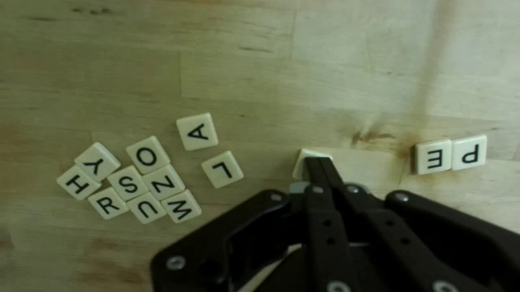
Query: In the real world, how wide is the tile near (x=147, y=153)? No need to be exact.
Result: 2 centimetres or so.
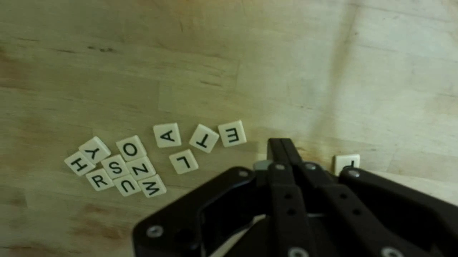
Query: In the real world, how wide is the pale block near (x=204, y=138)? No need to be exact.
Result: 2 centimetres or so.
